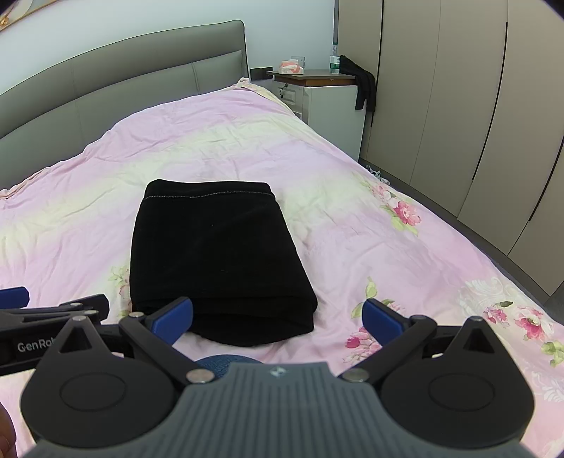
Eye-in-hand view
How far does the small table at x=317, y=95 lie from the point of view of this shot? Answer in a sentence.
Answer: In this image, the depth of the small table at x=317, y=95 is roughly 1301 millimetres.
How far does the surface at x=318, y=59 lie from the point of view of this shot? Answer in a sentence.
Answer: In this image, the depth of the surface at x=318, y=59 is roughly 1570 millimetres.
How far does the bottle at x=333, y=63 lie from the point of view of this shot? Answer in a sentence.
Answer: In this image, the depth of the bottle at x=333, y=63 is roughly 1342 millimetres.
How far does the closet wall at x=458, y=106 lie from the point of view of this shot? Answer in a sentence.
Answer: In this image, the depth of the closet wall at x=458, y=106 is roughly 1024 millimetres.
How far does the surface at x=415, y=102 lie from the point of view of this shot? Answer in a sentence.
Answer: In this image, the depth of the surface at x=415, y=102 is roughly 1252 millimetres.
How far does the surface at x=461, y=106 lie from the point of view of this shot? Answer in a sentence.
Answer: In this image, the depth of the surface at x=461, y=106 is roughly 1008 millimetres.
